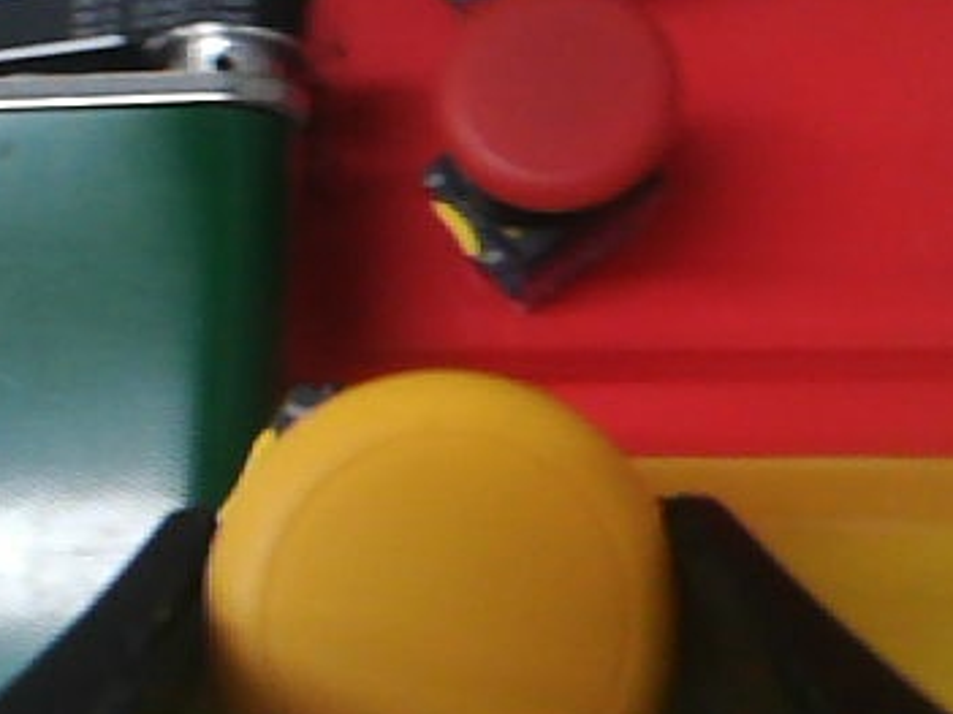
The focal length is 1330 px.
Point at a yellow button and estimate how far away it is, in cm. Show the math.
Pixel: (441, 598)
Endpoints: (214, 637), (668, 596)
Apparent size = sqrt((668 - 214)**2 + (637 - 596)**2) = 456 px
Physical size ~ 3.4 cm
Distance from the camera = focal length * physical size / apparent size = 1330 * 3.4 / 456 = 9.9 cm
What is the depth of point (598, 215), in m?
0.241
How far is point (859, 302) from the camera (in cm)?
27.4
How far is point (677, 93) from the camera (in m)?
0.210
